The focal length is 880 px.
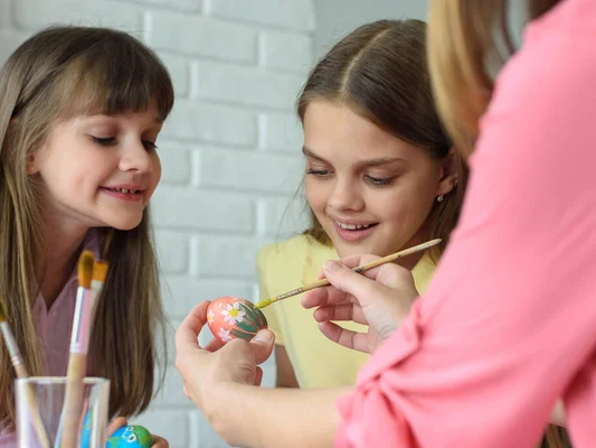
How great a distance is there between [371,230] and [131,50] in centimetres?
60

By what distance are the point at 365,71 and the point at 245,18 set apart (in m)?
0.96

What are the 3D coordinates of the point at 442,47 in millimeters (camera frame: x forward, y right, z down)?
(652, 107, -130)

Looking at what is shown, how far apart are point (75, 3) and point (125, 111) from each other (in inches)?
24.3

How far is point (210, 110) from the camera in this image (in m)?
2.28

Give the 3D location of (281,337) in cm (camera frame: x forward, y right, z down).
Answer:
(185, -4, 24)

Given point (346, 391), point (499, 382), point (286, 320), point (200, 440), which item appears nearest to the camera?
point (499, 382)

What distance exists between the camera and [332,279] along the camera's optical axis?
1096 mm

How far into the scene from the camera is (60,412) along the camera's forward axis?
741mm

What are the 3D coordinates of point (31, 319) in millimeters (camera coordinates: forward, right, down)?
(1565, -476, 171)

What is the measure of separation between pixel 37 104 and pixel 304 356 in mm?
711

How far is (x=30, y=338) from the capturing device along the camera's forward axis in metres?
1.55

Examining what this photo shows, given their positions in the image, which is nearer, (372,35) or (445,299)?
(445,299)

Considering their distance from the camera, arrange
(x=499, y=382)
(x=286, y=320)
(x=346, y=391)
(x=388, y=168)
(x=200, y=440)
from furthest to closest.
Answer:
(x=200, y=440), (x=286, y=320), (x=388, y=168), (x=346, y=391), (x=499, y=382)

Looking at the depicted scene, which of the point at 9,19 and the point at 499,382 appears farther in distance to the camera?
the point at 9,19

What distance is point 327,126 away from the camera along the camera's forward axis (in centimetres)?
149

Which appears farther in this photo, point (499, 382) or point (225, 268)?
point (225, 268)

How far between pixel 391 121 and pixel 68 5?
1.03m

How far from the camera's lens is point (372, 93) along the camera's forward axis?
1.46 meters

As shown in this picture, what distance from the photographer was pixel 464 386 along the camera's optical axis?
1.99 ft

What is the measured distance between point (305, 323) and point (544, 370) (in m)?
1.19

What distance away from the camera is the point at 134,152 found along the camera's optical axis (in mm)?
1628

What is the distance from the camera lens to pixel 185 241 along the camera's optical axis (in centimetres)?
224
